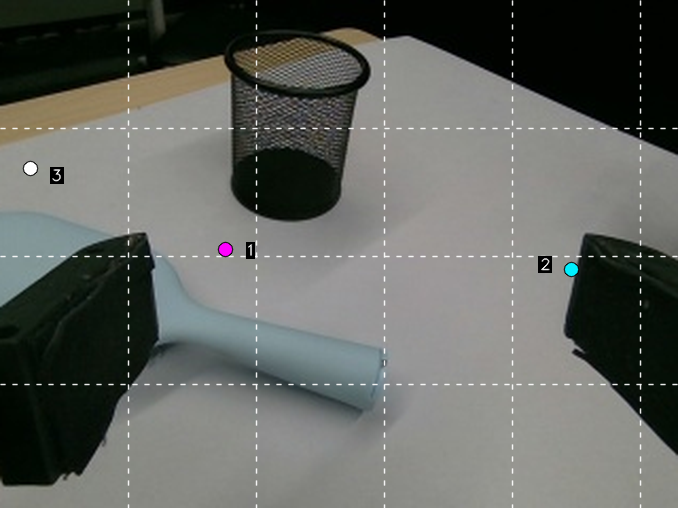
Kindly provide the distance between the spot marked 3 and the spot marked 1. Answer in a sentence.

They're about 162mm apart.

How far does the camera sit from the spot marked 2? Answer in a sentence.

Its depth is about 331mm.

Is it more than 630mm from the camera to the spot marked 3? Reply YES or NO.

NO.

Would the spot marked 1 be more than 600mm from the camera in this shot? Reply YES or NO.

NO.

